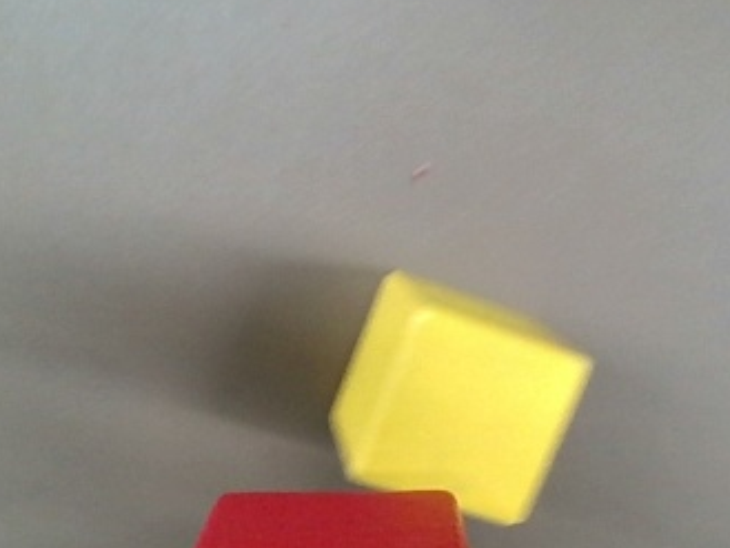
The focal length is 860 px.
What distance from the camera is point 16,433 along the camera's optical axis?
253mm

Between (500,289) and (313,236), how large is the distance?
60mm

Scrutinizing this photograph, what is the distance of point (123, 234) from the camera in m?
0.247

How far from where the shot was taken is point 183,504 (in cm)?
26.4

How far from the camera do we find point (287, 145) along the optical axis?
248 millimetres

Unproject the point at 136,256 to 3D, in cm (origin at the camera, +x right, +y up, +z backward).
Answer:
(-6.5, 0.5, -24.8)

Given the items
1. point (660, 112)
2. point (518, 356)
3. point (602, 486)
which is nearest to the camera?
point (518, 356)

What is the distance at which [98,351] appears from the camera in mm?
252

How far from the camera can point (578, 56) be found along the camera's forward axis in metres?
0.255

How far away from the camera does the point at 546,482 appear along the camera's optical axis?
0.281 meters

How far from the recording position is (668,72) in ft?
0.852

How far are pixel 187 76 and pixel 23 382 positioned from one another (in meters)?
0.100

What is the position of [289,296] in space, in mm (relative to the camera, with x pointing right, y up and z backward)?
(-22, -7, -257)

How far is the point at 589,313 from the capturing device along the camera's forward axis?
0.271m

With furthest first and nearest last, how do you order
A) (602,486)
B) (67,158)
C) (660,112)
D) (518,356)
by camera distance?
(602,486) > (660,112) > (67,158) > (518,356)

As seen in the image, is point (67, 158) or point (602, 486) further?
point (602, 486)

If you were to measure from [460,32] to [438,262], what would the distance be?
6.7cm

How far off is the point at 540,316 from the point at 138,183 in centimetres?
12.7

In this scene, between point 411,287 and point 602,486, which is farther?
point 602,486

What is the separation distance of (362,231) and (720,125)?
115 mm

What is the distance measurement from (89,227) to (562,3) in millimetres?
149

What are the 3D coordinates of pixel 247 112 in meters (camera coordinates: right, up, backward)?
(-0.033, 0.045, -0.245)

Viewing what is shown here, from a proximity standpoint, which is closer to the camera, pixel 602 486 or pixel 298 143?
pixel 298 143
